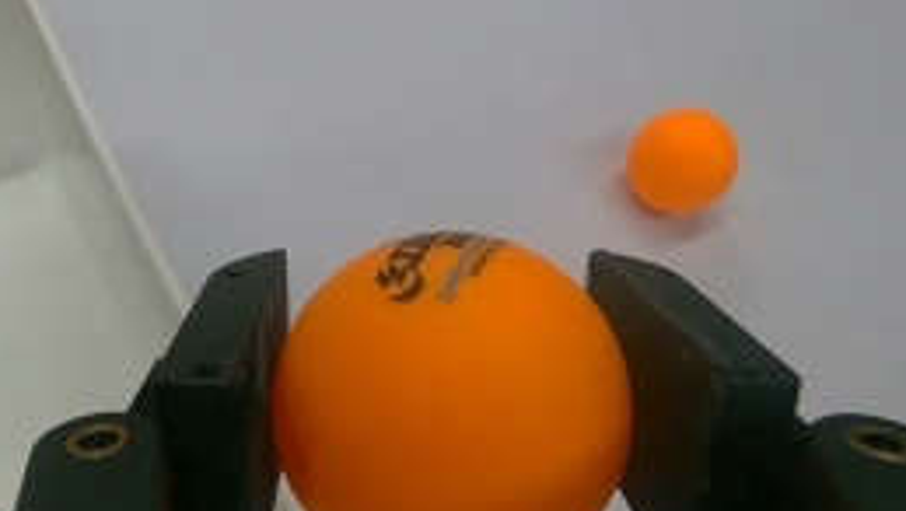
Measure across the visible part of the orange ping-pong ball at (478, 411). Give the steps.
True span ≈ 4.0 cm
Opposite edges: (274, 411), (631, 411)
Span in pixels = 631 - 274 = 357 px
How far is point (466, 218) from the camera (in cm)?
29.3
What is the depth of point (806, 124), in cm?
34.1
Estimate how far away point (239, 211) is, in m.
0.286
